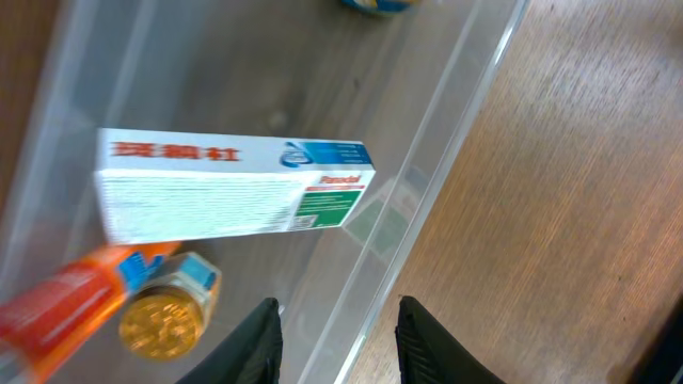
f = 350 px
If the orange tube and the gold lid were lined up directly in front of the lens without changing how far each is from it, which would be at least partly hidden, the gold lid or the orange tube? Answer in JSON. Answer: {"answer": "the gold lid"}
If the right side of the image is trimmed away right up to the gripper, is the gold lid removed? Answer in JSON. Answer: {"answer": "no"}
If the orange tube gets picked up only if it is not closer to the camera than the gold lid, does the orange tube get picked up? Answer in JSON. Answer: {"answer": "no"}
If this image were projected onto a see-through screen, is the gold lid on the left or right for viewers on the projector's side? Answer in JSON. Answer: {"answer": "left"}
